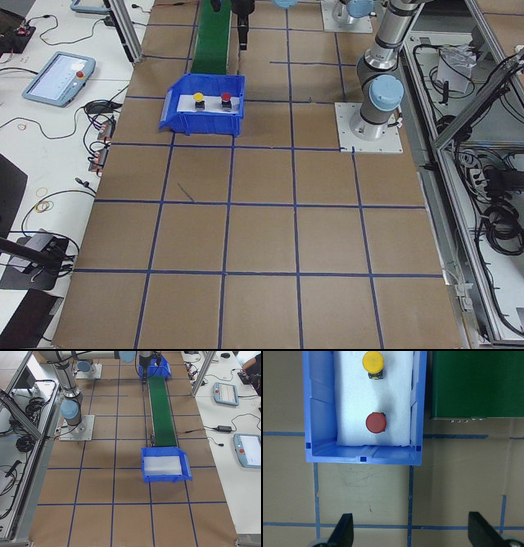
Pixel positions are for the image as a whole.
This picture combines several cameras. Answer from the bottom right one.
**Question:** How far away along the pointing direction is the yellow button at 372,361 from the gripper fingertips? I need it in millimetres. Just the number.
**Answer:** 193

**Question:** Could you tell me how far to the left or right the red button at 376,422 is from the fingers? I need it in millimetres. Just the number. Positive means right.
**Answer:** -47

**Question:** If I wanted my jaws lined up with the yellow button at 372,361, how far would I slide sideways? I need it in millimetres. Just the number. Use signs: + is right.
**Answer:** -52

